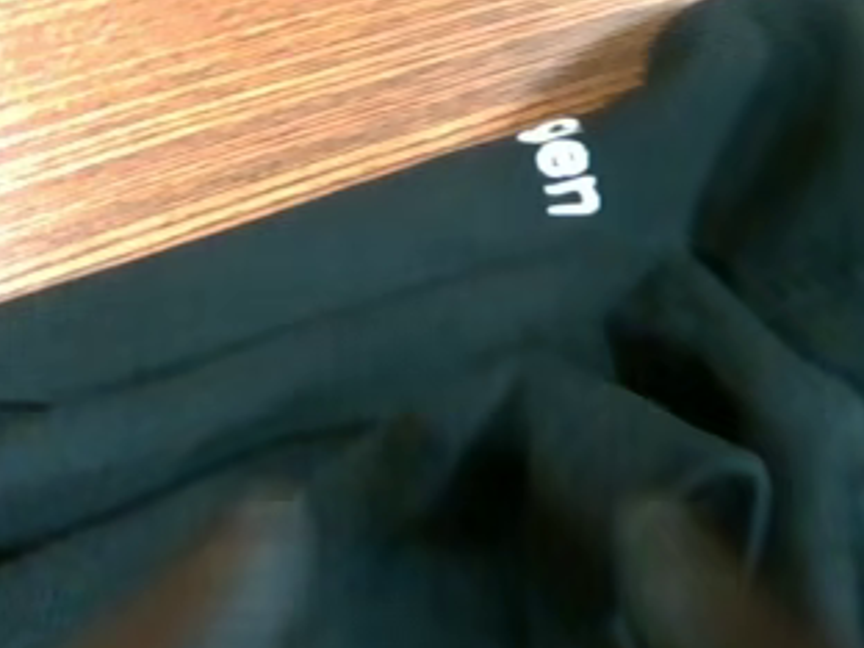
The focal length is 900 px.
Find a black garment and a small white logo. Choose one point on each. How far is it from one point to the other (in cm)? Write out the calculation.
Black garment: at (862, 339), depth ≈ 18.3 cm
Small white logo: at (571, 186), depth ≈ 17.4 cm
Gap across the image ≈ 6.8 cm
Depth gap = 18.3 - 17.4 = 0.9 cm
Total distance = √(gap across the image² + depth gap²) = √(6.8² + 0.9²) = 6.9 cm
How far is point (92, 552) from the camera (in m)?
0.141
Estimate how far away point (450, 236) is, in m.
0.171
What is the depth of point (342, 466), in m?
0.156
